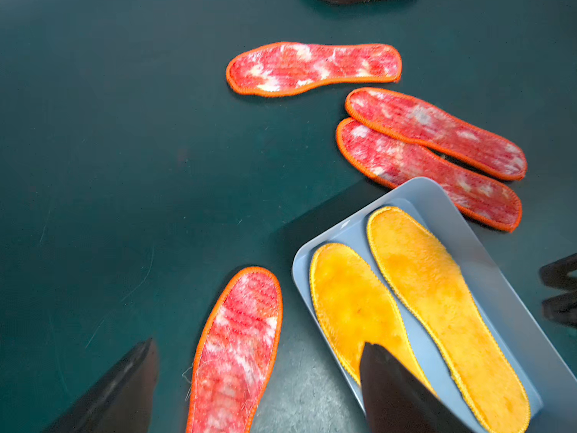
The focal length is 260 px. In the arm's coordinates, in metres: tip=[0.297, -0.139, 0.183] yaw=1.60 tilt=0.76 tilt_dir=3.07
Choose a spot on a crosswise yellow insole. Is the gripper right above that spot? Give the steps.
Crosswise yellow insole: pixel (422, 273)
Spot straight below the gripper: (244, 319)
Gap right in the picture ≈ 0.187 m
Gap up in the picture ≈ 0.042 m
Picture right, in the arm's axes = (cos(yaw), sin(yaw)) = (cos(1.60), sin(1.60)) = (-0.029, 1.000)
Picture up, in the arm's axes = (-sin(yaw), cos(yaw)) = (-1.000, -0.029)
Move = gap right × picture right + gap up × picture up = 0.187 × (-0.029, 1.000) + 0.042 × (-1.000, -0.029) = (-0.047, 0.186) m
Goal = tip + move = (0.297, -0.139) + (-0.047, 0.186) = (0.250, 0.047) m
Length of the move = √((-0.047)² + 0.186²) = 0.192 m
Lined up (within 0.02 m)? 0.192 ≥ 0.02, so no
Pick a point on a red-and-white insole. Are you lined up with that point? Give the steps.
Red-and-white insole: pixel (396, 114)
Spot straight below the gripper: (244, 319)
Gap right in the picture ≈ 0.191 m
Gap up in the picture ≈ 0.228 m
Picture right, in the arm's axes = (cos(yaw), sin(yaw)) = (cos(1.60), sin(1.60)) = (-0.029, 1.000)
Picture up, in the arm's axes = (-sin(yaw), cos(yaw)) = (-1.000, -0.029)
Move = gap right × picture right + gap up × picture up = 0.191 × (-0.029, 1.000) + 0.228 × (-1.000, -0.029) = (-0.234, 0.184) m
Goal = tip + move = (0.297, -0.139) + (-0.234, 0.184) = (0.063, 0.045) m
Length of the move = √((-0.234)² + 0.184²) = 0.298 m
Lined up (within 0.02 m)? 0.298 ≥ 0.02, so no
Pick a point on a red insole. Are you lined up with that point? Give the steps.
Red insole: pixel (391, 160)
Spot straight below the gripper: (244, 319)
Gap right in the picture ≈ 0.177 m
Gap up in the picture ≈ 0.167 m
Picture right, in the arm's axes = (cos(yaw), sin(yaw)) = (cos(1.60), sin(1.60)) = (-0.029, 1.000)
Picture up, in the arm's axes = (-sin(yaw), cos(yaw)) = (-1.000, -0.029)
Move = gap right × picture right + gap up × picture up = 0.177 × (-0.029, 1.000) + 0.167 × (-1.000, -0.029) = (-0.172, 0.172) m
Goal = tip + move = (0.297, -0.139) + (-0.172, 0.172) = (0.125, 0.033) m
Length of the move = √((-0.172)² + 0.172²) = 0.243 m
Lined up (within 0.02 m)? 0.243 ≥ 0.02, so no
